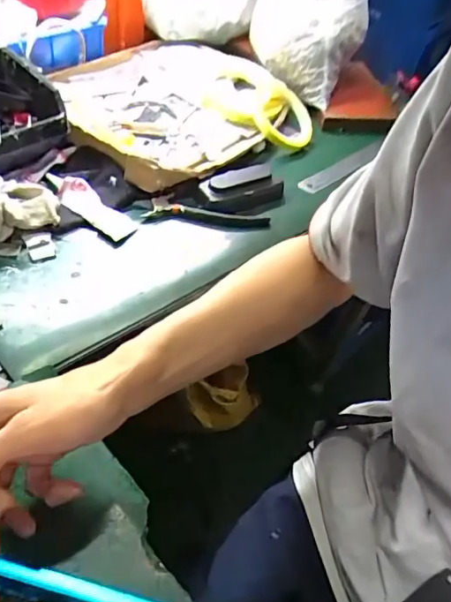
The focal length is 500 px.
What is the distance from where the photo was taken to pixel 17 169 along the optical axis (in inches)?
22.35

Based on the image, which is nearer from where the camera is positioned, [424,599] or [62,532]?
[424,599]

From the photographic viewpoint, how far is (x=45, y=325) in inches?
17.54

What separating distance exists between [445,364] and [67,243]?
1.210 feet

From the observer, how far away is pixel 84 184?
55.0cm

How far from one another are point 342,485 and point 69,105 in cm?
53.2

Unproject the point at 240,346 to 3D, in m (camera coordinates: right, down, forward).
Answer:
(0.012, 0.037, 0.403)

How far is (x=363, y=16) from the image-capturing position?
673 mm

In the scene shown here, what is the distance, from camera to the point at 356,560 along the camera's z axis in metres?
0.42

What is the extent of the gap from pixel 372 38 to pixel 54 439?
0.67 m

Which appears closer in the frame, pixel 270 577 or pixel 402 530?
pixel 402 530

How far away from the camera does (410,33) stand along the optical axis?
2.340ft

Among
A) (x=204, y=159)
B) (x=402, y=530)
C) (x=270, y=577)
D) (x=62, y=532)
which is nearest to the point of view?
(x=62, y=532)

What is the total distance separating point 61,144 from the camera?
0.58 meters

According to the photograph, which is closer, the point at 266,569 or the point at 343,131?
the point at 266,569

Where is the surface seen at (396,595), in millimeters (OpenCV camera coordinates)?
(133, 229, 378)

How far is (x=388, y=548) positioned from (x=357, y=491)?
6.1 centimetres

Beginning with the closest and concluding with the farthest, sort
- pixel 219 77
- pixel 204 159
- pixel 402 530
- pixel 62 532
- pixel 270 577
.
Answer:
1. pixel 62 532
2. pixel 402 530
3. pixel 270 577
4. pixel 204 159
5. pixel 219 77

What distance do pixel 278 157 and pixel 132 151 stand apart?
0.624ft

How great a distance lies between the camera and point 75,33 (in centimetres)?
63.1

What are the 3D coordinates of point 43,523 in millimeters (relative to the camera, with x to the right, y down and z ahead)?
(-125, 153, 325)

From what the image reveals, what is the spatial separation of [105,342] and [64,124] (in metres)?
0.27

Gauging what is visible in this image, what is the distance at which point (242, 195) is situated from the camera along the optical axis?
1.891ft
